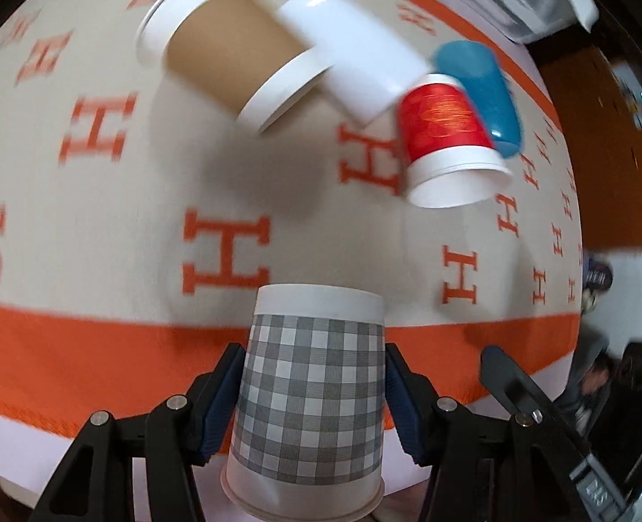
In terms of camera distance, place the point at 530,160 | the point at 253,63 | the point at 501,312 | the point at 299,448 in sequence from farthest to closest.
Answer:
the point at 530,160 → the point at 501,312 → the point at 253,63 → the point at 299,448

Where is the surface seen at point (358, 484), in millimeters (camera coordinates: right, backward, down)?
(14, -71, 75)

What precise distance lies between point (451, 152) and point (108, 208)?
0.596ft

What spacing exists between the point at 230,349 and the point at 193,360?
4.0cm

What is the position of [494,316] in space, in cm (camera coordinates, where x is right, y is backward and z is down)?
(16.1, -21.9, 4.9)

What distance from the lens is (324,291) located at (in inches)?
3.51

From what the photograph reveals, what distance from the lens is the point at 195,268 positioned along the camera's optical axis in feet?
0.423

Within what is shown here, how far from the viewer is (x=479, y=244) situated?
0.212m

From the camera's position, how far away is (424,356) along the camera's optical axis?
0.598 ft

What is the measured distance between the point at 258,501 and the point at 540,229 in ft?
1.262

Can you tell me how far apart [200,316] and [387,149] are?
0.158 m

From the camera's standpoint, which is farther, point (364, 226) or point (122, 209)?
point (364, 226)

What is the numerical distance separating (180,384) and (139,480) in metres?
0.082

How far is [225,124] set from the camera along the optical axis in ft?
0.449

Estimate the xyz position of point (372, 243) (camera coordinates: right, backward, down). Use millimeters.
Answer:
(31, -168, -11)

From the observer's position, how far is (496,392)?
100 mm

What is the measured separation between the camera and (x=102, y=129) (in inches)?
4.25

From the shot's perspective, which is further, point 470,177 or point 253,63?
point 470,177

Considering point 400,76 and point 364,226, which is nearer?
point 400,76

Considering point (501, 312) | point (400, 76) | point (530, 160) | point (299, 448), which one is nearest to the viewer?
point (299, 448)

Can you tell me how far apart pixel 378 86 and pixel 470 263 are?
0.154 meters

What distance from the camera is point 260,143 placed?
14.5 cm

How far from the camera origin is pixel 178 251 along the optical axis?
0.126 m
